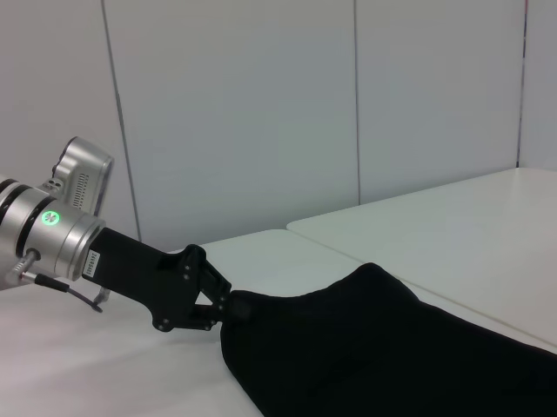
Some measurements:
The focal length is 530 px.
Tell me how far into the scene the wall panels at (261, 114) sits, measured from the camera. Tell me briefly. It's 83.8 cm away.
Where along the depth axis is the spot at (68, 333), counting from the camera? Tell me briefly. Approximately 54.0 cm.
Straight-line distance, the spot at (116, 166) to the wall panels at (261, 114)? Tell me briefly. I'd say 23.7 cm.
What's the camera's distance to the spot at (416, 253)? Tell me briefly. Its depth is about 68.0 cm.
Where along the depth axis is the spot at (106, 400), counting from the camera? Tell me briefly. About 41.8 cm.
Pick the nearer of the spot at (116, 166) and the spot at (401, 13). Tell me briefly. The spot at (116, 166) is nearer.
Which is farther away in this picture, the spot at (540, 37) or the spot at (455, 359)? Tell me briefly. The spot at (540, 37), by depth.
